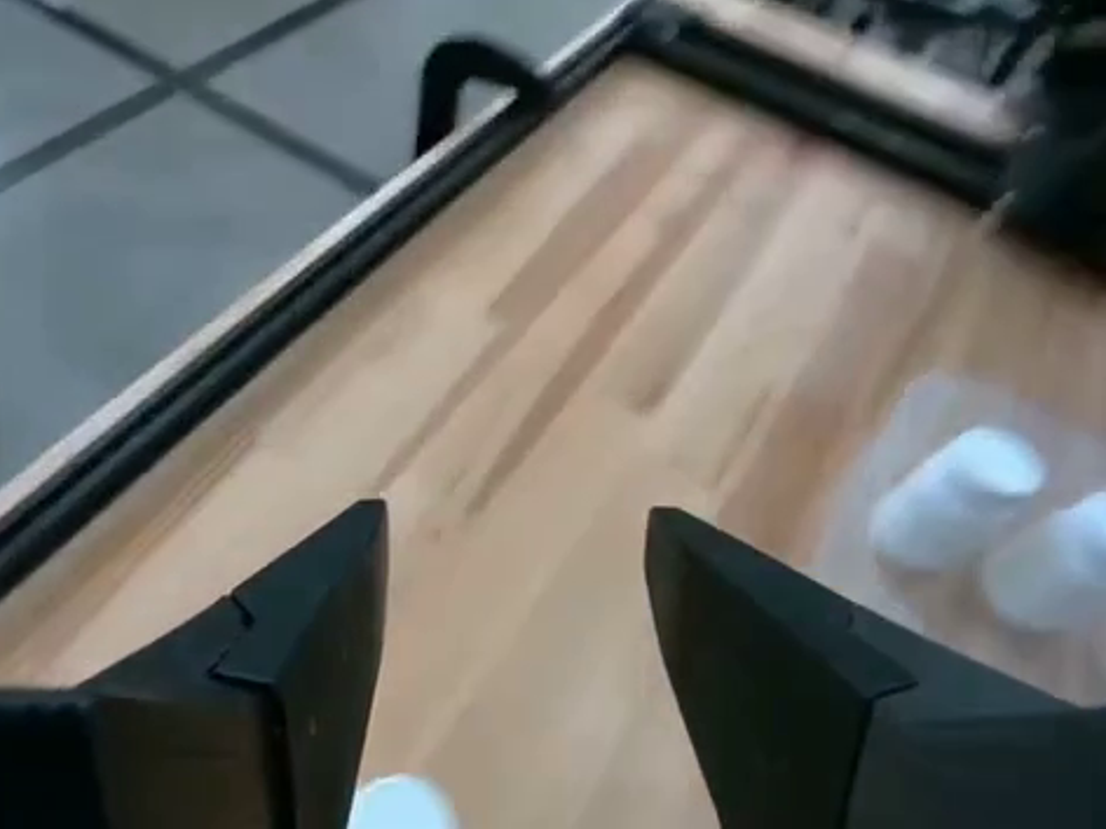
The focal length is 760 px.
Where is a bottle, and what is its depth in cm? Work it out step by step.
Pixel: (947, 511)
Opposite edges: (893, 561), (1024, 441)
Size in pixels = sqrt((1024 - 893)^2 + (561 - 441)^2) = 178 px
Actual size: about 8.5 cm
Depth = focal length * actual size / size in pixels = 760 * 8.5 / 178 = 36.3 cm
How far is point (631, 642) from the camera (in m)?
0.358
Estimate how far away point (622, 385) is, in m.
0.451
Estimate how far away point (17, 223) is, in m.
1.873
